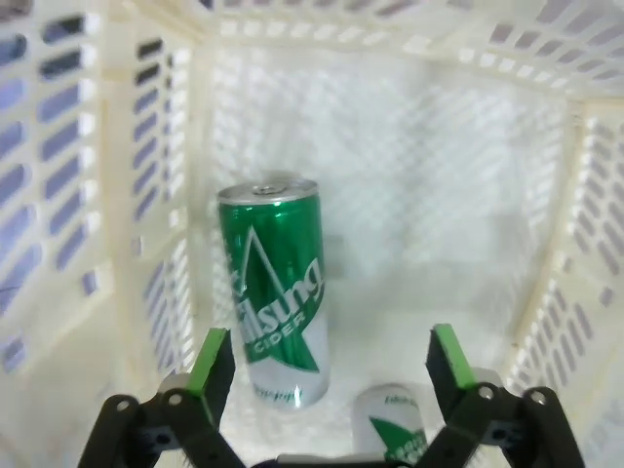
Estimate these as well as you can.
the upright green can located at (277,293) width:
4.6 cm
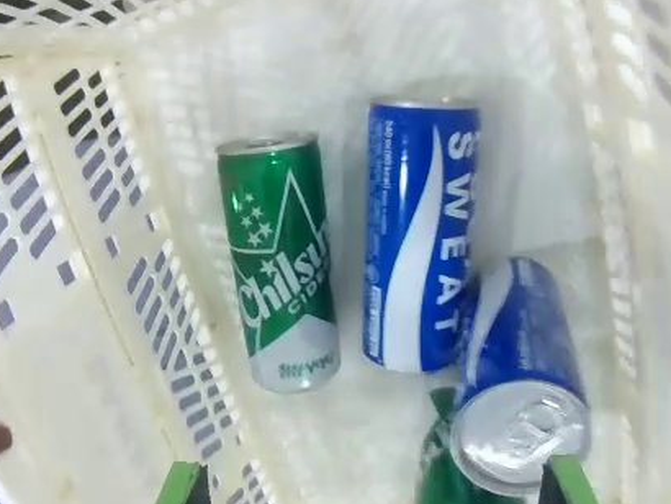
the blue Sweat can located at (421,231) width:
4.8 cm
